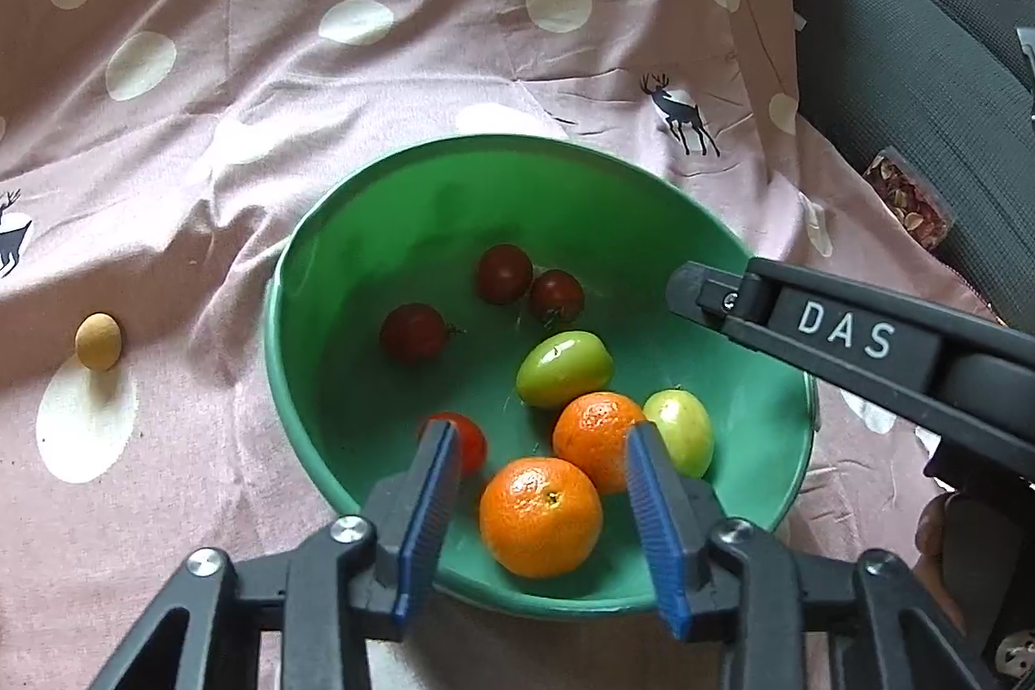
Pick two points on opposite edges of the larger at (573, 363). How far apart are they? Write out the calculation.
Physical size ≈ 4.4 cm
Endpoints: (516, 392), (606, 348)
Apparent size = √((606 − 516)² + (392 − 348)²) = 100 px
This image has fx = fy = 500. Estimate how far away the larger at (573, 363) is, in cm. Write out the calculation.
Depth = focal length × physical size / apparent size = 500 × 4.4 / 100 = 22.0 cm
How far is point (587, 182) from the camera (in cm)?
24.3
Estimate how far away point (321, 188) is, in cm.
26.5
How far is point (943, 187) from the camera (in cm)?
45.4
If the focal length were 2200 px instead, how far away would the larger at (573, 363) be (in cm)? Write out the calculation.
Depth = focal length × physical size / apparent size = 2200 × 4.4 / 100 = 96.8 cm
